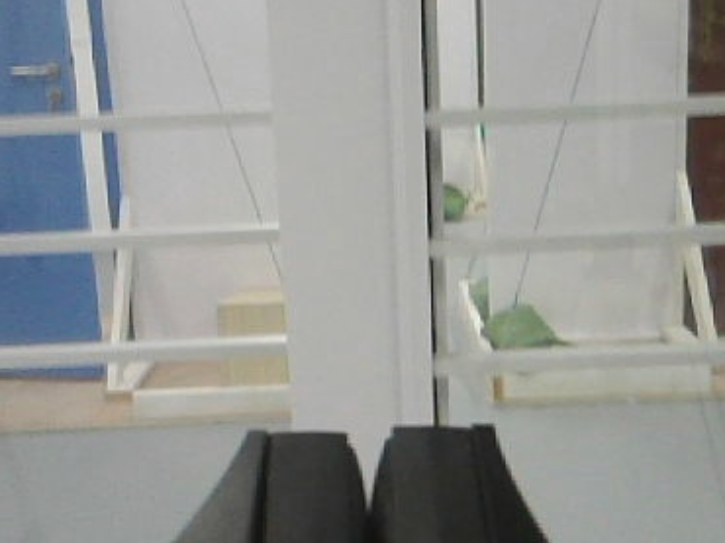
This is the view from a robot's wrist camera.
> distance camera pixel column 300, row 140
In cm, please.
47.8 cm
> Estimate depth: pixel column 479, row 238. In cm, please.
50.4 cm
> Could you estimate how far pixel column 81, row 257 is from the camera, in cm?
58.8 cm
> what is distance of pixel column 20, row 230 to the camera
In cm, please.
59.4 cm
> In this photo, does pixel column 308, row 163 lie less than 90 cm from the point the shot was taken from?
yes
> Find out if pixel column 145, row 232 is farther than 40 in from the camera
no
